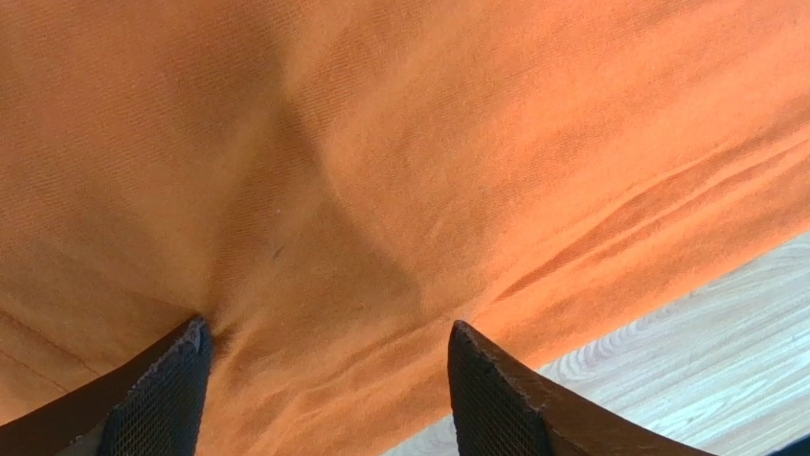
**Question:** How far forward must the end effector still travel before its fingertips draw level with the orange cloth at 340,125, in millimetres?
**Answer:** 17 millimetres

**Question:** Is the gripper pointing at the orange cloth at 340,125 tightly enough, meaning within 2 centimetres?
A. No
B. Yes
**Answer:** A

